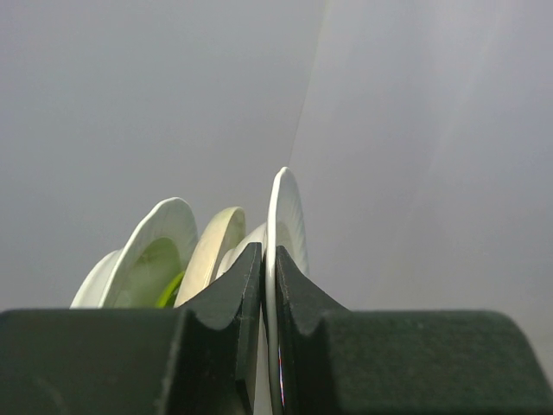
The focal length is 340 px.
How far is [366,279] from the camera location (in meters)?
0.612

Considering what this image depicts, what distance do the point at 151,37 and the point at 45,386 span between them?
1.277ft

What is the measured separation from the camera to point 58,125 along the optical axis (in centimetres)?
31.2

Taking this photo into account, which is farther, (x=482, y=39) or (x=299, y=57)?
(x=299, y=57)

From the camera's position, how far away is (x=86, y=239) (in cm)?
38.4

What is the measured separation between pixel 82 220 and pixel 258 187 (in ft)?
1.024

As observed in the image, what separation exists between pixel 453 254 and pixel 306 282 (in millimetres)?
492

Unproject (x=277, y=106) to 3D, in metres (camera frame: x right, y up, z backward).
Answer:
(0.013, 0.171, -0.558)

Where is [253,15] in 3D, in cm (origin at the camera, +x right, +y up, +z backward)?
(-2.1, 25.9, -44.5)

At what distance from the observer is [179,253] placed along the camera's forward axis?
0.286 metres

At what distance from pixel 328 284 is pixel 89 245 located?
0.442 m

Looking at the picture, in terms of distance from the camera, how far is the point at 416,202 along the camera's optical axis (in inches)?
20.68

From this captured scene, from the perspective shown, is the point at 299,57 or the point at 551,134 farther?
the point at 299,57

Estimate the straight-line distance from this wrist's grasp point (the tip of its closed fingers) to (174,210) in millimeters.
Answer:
122

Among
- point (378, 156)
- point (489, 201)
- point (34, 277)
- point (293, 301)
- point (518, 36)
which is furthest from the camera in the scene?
point (378, 156)

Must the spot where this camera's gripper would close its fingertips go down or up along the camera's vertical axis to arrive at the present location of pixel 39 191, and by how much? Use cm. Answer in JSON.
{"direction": "up", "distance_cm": 3.6}

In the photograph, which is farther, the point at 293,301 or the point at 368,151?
the point at 368,151

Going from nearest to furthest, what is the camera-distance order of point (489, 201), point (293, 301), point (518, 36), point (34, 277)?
point (293, 301) → point (34, 277) → point (518, 36) → point (489, 201)

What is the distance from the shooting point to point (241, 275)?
0.104 metres

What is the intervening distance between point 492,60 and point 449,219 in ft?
0.713

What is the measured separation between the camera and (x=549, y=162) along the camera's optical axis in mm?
411

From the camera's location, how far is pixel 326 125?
23.32 inches

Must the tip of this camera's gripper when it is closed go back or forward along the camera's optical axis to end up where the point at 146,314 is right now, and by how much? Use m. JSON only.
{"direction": "back", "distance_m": 0.116}

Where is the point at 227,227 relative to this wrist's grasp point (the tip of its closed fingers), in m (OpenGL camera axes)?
(-0.024, 0.007, -0.059)

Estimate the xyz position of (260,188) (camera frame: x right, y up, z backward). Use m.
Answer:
(-0.017, 0.041, -0.621)

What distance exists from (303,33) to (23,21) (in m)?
0.388

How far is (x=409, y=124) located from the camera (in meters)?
0.506
